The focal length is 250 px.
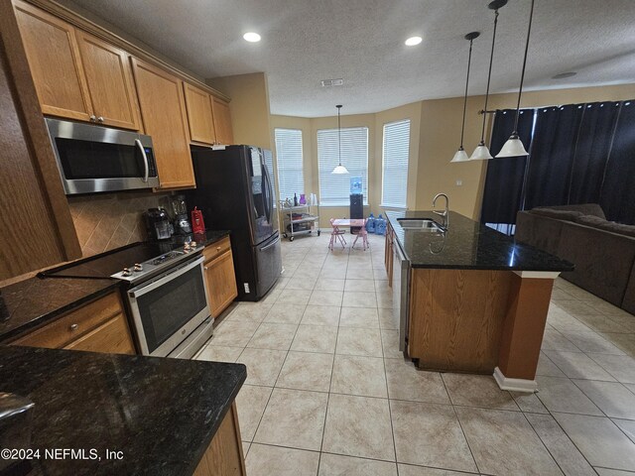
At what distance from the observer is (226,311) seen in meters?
2.76

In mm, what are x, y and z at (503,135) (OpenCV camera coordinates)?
(3274, -1807, 4387)

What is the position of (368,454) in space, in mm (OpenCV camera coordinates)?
(270, 1145, 1316)

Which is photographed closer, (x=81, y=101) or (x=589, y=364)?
(x=81, y=101)

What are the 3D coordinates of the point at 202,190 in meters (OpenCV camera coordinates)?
(-1.20, -0.49, 2.62)

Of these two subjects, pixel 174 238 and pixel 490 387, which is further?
pixel 174 238

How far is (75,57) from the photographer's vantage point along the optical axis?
1.49 meters

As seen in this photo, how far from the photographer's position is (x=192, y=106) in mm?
2463

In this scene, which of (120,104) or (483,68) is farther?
(483,68)

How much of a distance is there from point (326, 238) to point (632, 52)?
194 inches

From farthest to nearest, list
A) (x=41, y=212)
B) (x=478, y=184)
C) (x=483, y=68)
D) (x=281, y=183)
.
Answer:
(x=281, y=183)
(x=478, y=184)
(x=483, y=68)
(x=41, y=212)

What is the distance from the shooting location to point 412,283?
1.73 metres

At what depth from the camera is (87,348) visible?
1295 mm

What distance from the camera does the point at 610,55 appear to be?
2896 millimetres

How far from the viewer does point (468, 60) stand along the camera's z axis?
2818mm

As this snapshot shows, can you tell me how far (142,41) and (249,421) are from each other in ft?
10.6

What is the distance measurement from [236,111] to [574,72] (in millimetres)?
4584

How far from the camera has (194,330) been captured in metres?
2.08

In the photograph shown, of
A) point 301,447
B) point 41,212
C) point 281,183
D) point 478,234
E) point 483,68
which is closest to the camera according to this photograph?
point 41,212

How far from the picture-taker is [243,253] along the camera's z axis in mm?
2756

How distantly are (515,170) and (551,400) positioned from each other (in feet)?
13.8

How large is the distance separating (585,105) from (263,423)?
20.7 feet

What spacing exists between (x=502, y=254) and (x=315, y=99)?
383 centimetres
